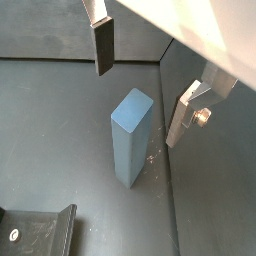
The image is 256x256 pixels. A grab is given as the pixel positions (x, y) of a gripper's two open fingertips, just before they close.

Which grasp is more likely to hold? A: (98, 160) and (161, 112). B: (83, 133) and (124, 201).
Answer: A

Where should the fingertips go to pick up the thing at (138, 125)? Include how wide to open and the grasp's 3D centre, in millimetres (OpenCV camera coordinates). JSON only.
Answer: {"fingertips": [[99, 146], [160, 118]], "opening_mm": 77, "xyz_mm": [7, 3, 180]}

